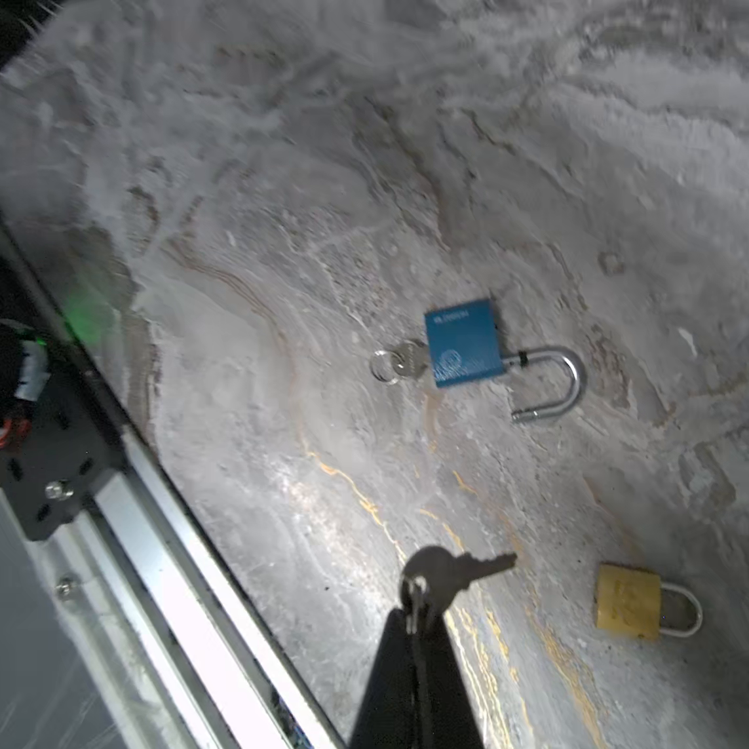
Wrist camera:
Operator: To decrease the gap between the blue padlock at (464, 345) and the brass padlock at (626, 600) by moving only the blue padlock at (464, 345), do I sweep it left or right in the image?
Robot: right
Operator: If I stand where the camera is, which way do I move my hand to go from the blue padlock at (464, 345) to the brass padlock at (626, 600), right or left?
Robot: right
